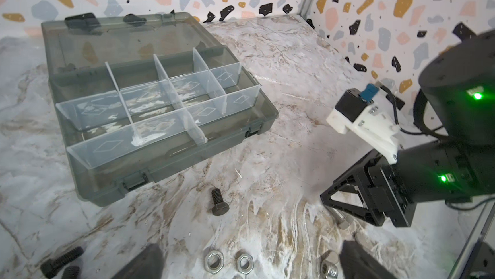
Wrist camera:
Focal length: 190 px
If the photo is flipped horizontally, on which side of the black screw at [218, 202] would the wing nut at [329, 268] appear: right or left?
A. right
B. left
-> B
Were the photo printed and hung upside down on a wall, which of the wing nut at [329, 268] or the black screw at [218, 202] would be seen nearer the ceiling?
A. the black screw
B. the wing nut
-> B
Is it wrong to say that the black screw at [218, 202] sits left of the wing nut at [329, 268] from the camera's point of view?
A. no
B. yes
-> A
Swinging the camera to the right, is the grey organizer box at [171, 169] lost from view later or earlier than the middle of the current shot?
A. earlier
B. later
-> A
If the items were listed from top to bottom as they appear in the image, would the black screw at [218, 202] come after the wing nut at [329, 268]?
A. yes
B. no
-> B
